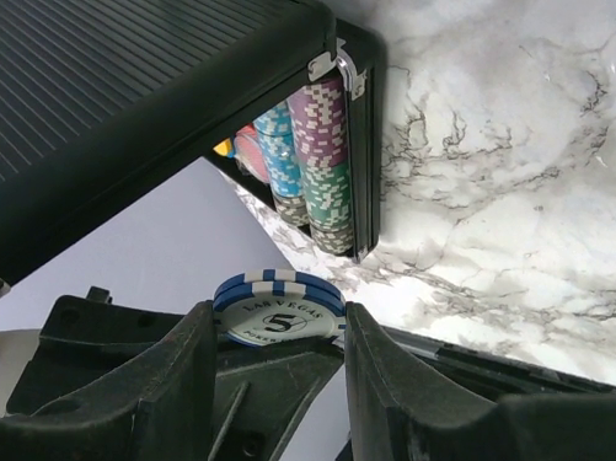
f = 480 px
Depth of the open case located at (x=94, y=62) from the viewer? approx. 21.3 cm
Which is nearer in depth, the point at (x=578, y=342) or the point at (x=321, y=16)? the point at (x=321, y=16)
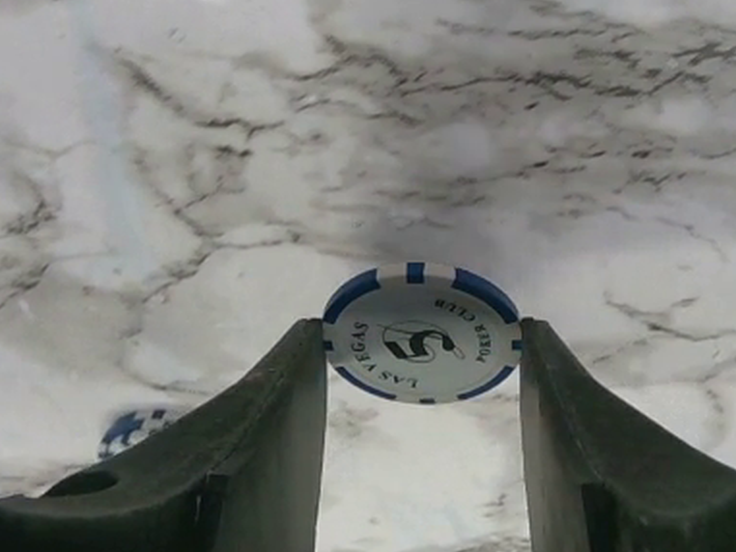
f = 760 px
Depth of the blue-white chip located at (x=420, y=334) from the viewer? approx. 14.4 cm
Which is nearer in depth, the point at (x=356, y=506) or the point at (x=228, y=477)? the point at (x=228, y=477)
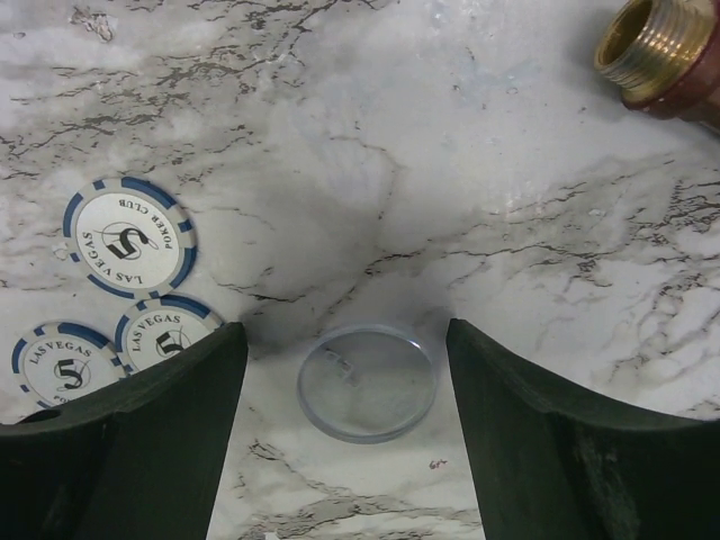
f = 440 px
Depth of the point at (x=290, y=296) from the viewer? approx. 14.8 cm
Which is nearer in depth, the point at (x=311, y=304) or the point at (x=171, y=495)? the point at (x=171, y=495)
